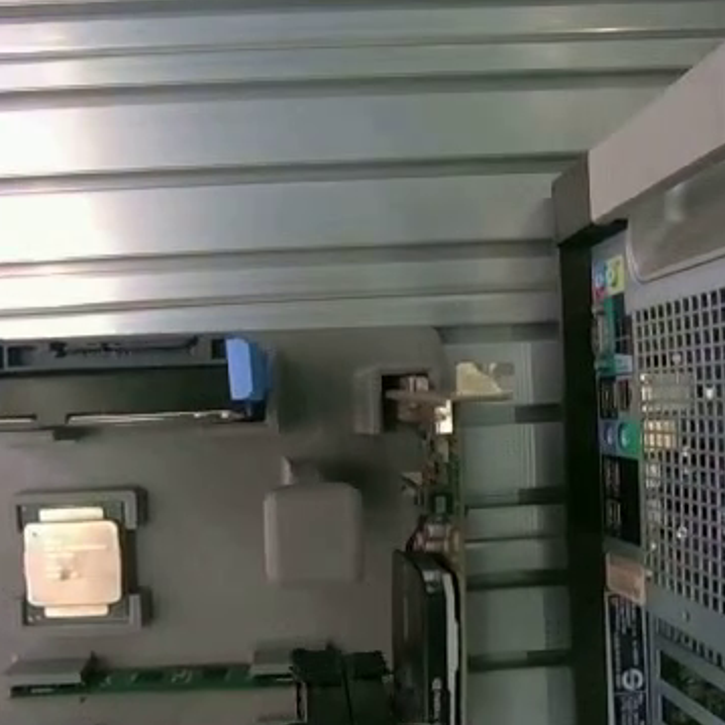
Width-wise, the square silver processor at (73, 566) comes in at 4.4 centimeters.
